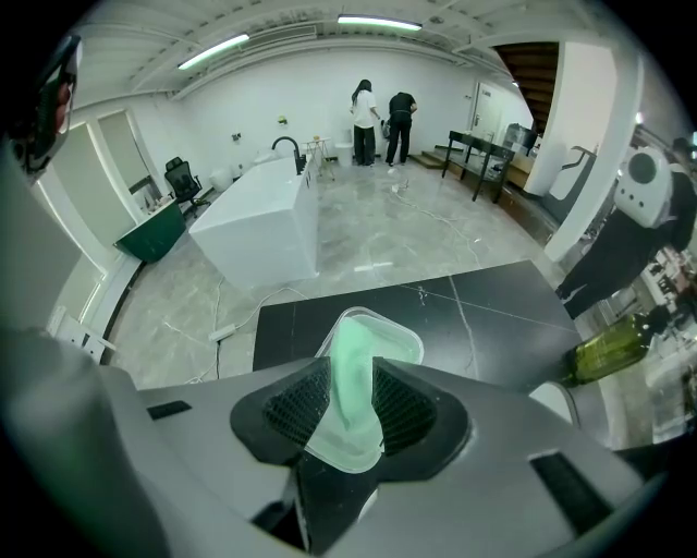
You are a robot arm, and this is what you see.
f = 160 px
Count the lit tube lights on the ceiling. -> There are two lit tube lights on the ceiling.
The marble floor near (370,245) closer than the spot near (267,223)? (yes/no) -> No.
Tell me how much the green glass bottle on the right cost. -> Can't tell from the photo.
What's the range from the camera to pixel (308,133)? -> About 9.3 ft.
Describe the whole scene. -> A gripper holds a soft, pale green item over a clear plastic container on a black table with pale veins. Beyond it is a bright room with white walls, a shiny grey floor and a large white island with a black faucet. People stand in the background, and a black office chair and a dark bench are also in view.
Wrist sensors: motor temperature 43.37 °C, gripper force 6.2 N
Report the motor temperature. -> The motor temperature is 43.37 °C.
